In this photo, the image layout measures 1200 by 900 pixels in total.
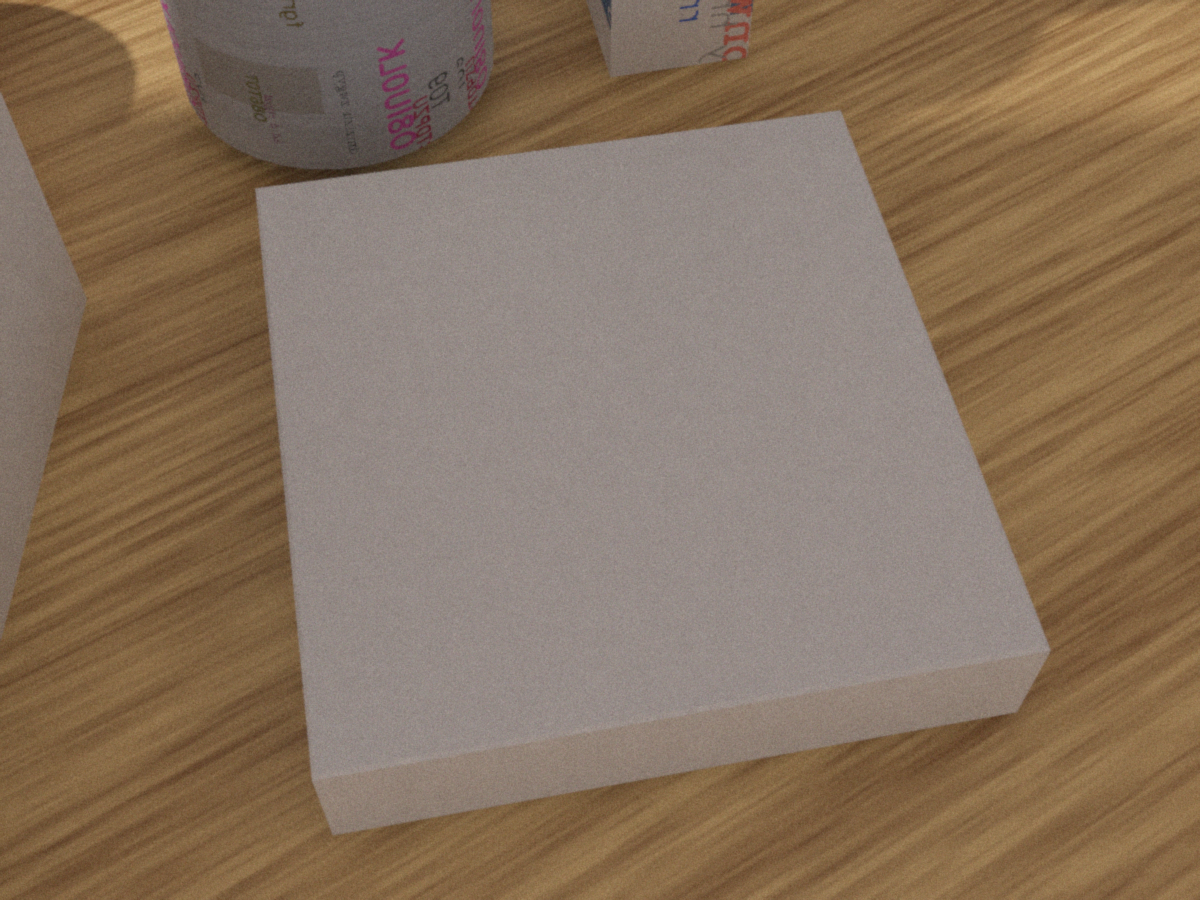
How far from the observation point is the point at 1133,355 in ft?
1.15

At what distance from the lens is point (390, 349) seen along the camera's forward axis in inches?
12.39

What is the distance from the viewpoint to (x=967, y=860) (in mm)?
286

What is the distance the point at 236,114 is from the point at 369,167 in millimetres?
34

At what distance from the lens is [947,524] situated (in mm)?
293

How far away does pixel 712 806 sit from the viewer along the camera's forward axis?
11.47 inches

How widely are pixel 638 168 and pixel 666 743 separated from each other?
0.13 meters

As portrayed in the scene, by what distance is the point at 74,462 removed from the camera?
0.33 meters

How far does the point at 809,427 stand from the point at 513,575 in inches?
2.58

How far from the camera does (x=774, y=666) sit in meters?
0.28

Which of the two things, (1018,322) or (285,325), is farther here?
(1018,322)

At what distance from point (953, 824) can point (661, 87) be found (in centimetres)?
20.0

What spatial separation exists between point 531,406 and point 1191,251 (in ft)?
0.55

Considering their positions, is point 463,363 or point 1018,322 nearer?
point 463,363

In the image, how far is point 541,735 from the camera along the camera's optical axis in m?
0.27

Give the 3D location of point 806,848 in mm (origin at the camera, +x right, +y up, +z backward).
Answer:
(38, -73, -287)

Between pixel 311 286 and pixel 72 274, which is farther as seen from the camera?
pixel 72 274

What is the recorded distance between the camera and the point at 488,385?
310 mm

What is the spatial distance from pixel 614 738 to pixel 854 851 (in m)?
0.05

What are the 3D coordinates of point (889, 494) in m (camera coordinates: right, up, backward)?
(0.055, -0.008, -0.297)

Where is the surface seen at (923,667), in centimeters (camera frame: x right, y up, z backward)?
(5.7, -3.8, -27.7)
